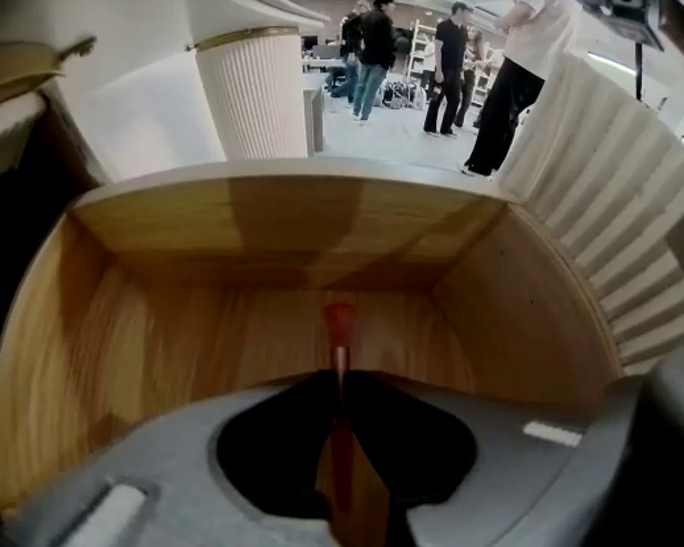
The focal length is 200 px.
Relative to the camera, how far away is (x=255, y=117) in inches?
17.46

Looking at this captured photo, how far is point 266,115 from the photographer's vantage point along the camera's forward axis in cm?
45.2

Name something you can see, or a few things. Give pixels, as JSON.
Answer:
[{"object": "open wooden drawer", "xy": [116, 323]}, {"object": "slim red makeup stick", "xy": [338, 326]}]

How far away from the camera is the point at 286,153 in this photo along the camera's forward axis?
0.585 meters

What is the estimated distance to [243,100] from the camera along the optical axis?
395 mm

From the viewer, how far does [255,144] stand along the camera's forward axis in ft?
1.657
